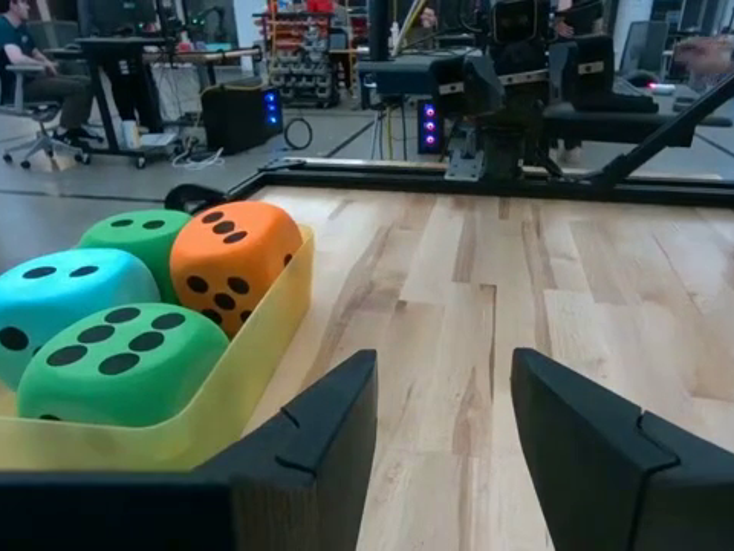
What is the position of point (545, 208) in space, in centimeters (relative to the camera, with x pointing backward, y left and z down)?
(-65.9, -24.3, -9.1)

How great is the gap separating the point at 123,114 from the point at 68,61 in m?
0.561

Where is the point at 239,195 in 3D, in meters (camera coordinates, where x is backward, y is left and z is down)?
(-0.715, 0.179, -0.113)

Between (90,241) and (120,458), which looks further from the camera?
(90,241)

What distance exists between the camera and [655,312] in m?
0.410

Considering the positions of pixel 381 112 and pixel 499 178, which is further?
pixel 381 112

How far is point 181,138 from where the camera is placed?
4815 mm

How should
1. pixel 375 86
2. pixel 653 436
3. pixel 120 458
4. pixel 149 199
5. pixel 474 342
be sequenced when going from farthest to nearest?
pixel 149 199, pixel 375 86, pixel 474 342, pixel 120 458, pixel 653 436

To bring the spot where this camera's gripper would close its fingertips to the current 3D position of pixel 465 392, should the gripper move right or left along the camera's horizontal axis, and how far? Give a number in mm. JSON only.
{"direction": "right", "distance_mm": 49}

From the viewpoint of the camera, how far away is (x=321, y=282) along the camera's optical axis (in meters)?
0.488

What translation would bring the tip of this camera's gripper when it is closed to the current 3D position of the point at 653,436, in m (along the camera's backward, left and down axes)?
(0.045, -0.020, 0.002)

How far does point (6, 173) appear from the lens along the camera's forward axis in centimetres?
444.6

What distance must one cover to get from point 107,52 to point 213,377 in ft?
16.251

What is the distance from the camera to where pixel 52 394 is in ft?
0.764

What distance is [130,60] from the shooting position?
452.0 centimetres

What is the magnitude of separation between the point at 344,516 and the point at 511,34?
553 mm

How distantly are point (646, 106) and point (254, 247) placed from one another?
3.077 ft

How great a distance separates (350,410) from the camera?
7.5 cm

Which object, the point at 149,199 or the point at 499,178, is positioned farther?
the point at 149,199

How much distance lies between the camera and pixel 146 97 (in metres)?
4.658

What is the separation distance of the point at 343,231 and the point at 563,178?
13.37 inches

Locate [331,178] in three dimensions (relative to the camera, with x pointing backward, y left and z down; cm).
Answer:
(-77.1, 5.4, -15.0)

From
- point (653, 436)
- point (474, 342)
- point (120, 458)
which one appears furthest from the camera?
point (474, 342)

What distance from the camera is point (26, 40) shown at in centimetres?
416.7

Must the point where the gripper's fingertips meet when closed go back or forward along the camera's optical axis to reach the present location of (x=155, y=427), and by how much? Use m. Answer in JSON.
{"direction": "forward", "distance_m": 0.115}

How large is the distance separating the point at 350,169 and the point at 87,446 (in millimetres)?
644

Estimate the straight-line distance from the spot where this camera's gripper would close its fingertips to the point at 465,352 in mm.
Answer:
275
